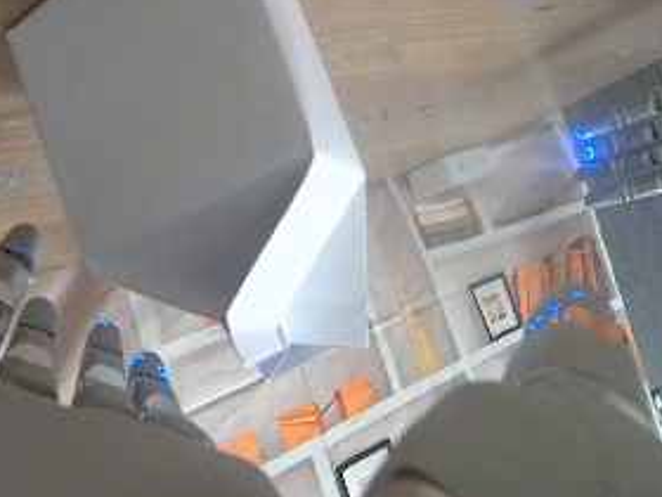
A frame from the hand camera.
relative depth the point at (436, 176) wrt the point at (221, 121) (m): 0.807
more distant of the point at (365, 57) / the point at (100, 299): point at (100, 299)
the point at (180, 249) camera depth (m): 0.136
